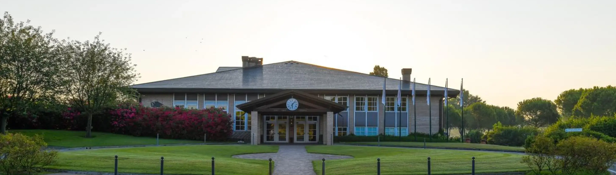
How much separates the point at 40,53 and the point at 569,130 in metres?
31.8

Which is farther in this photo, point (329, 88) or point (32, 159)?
point (329, 88)

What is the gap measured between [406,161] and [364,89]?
26.5 metres

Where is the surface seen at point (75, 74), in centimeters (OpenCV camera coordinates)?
(-1636, -88, 4164)

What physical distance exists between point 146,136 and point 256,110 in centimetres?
960

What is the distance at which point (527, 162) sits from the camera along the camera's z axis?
20.2 metres

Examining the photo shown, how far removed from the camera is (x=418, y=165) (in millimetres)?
20853

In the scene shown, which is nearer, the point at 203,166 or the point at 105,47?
the point at 203,166

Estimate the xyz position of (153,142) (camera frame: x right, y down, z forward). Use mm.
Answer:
(-10338, 3674, 39581)

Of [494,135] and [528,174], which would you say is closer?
[528,174]

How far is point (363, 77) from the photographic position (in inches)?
2161

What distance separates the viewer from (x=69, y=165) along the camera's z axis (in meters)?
20.3

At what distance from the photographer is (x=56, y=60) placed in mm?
38856

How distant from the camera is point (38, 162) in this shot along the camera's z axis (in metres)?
19.5

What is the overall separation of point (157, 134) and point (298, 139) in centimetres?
1067

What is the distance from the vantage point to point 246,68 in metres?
58.3

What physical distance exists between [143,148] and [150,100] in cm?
1815

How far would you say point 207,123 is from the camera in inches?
1724

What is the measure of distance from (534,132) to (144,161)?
44184 millimetres

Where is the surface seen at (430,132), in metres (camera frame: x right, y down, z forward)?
(10.00, 3.64, 48.32)

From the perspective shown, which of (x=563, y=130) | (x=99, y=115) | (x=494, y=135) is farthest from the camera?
(x=494, y=135)

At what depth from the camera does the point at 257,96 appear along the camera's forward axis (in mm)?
48503

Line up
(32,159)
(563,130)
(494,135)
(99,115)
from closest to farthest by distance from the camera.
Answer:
1. (32,159)
2. (563,130)
3. (99,115)
4. (494,135)
